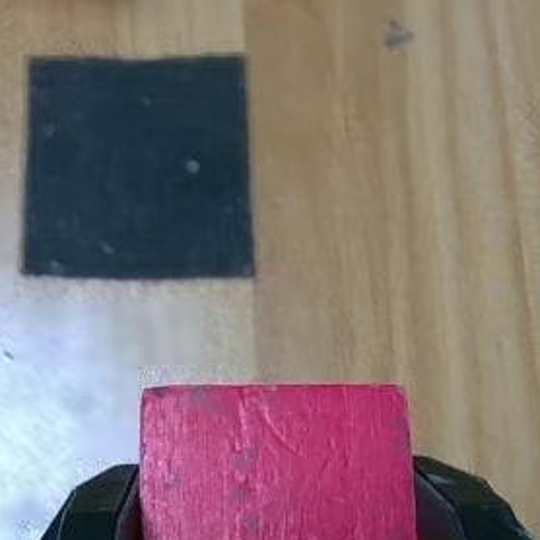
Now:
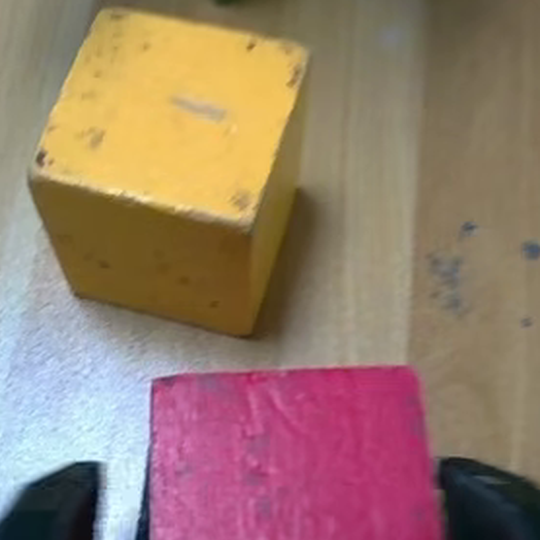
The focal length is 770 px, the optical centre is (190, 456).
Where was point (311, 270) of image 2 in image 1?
out of view
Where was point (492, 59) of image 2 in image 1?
out of view
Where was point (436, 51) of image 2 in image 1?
out of view
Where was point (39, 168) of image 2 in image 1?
out of view
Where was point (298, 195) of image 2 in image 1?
out of view
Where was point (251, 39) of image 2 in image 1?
out of view
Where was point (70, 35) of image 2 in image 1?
out of view
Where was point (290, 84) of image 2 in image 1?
out of view
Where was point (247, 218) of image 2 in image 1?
out of view
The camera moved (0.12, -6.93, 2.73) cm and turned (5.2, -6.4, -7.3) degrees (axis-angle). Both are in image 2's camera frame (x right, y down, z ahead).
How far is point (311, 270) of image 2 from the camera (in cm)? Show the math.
In image 1: out of view, so can't triangulate
Estimated depth: about 16.2 cm
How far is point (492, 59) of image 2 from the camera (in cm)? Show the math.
In image 1: out of view, so can't triangulate
Estimated depth: about 17.6 cm
